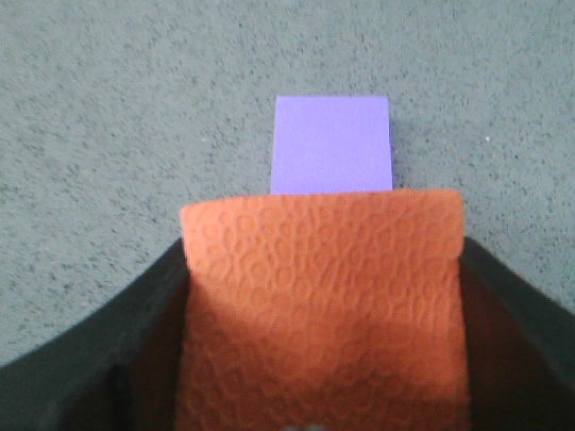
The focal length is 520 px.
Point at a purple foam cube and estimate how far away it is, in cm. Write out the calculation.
Location: (331, 138)
Edges: (274, 145), (389, 145)
Span in pixels = 389 - 274 = 115 px
Real span: about 5.9 cm
Distance from the camera = focal length * real span / span in pixels = 520 * 5.9 / 115 = 26.7 cm
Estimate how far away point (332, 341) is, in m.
0.097
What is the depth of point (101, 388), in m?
0.068
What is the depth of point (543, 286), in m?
0.291
